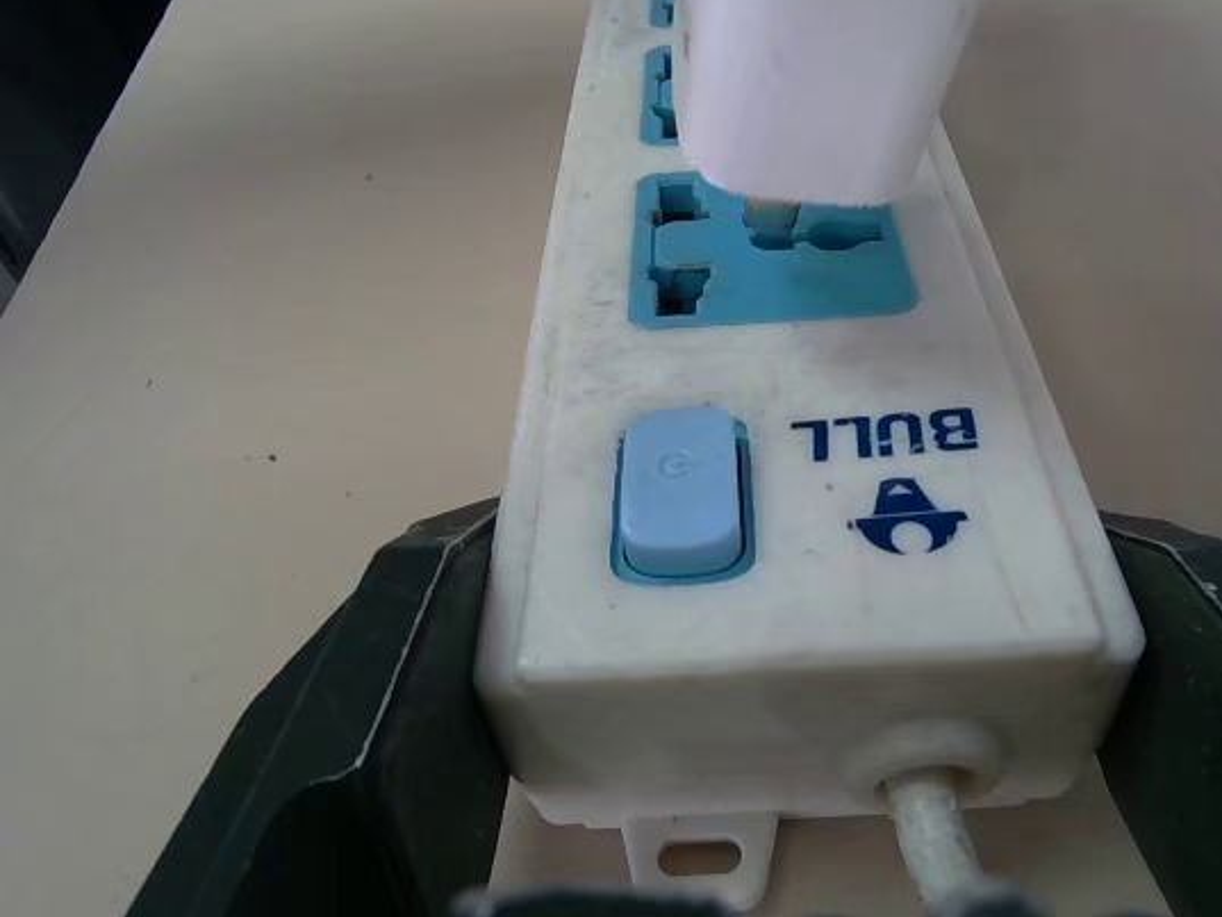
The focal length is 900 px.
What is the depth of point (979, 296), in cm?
9.7
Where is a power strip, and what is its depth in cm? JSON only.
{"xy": [806, 569], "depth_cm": 7.5}
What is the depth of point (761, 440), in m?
0.085
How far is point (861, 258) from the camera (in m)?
0.102
